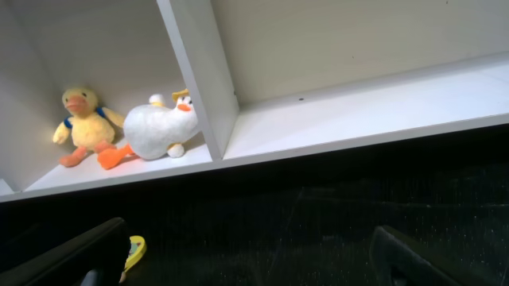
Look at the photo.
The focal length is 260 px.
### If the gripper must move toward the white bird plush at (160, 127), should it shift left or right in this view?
Left

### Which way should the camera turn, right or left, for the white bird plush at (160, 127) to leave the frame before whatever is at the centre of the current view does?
Right

